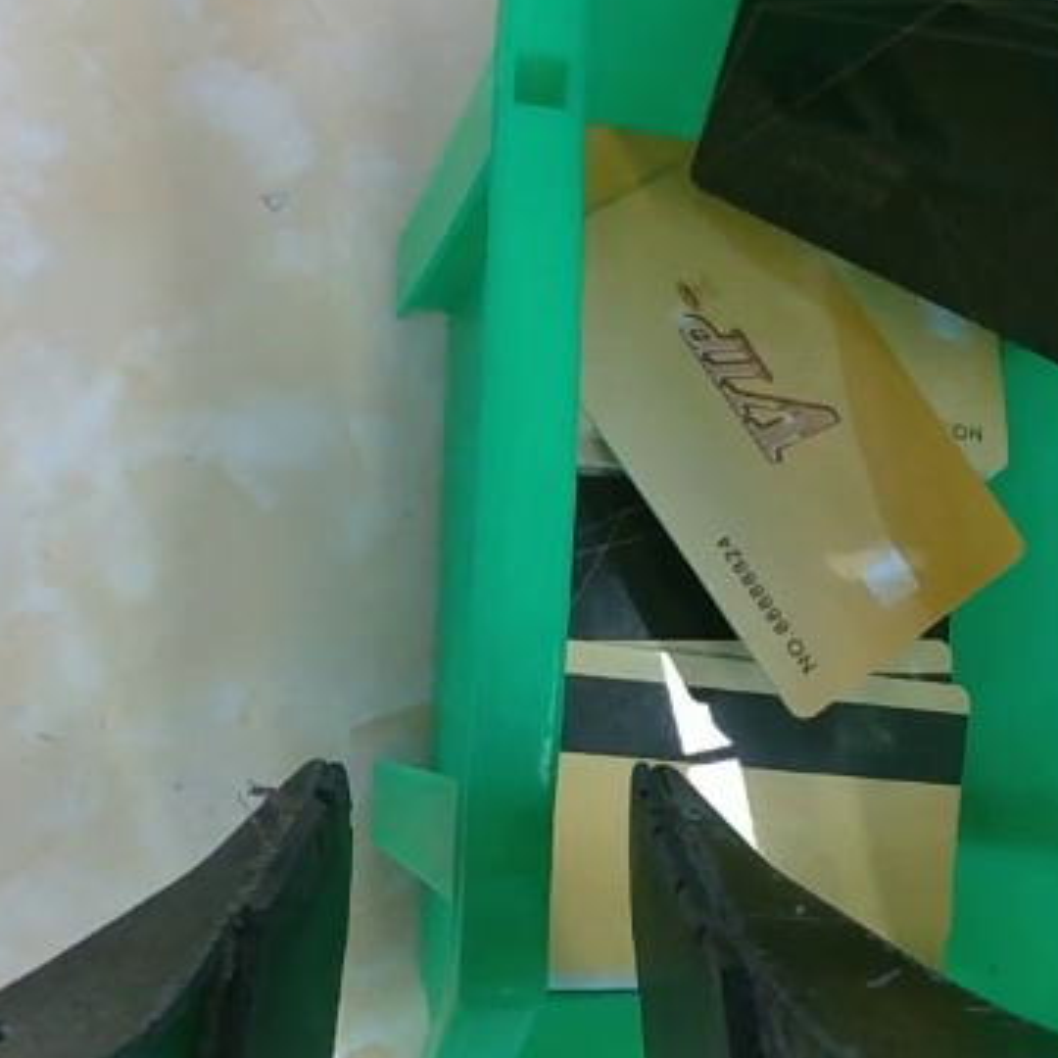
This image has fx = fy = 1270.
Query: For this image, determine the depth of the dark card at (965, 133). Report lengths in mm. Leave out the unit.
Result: 155
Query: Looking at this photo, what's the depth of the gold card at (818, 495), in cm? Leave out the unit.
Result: 20
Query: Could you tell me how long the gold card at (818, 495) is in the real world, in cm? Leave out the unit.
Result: 9
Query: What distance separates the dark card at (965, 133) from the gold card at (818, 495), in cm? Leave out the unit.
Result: 6
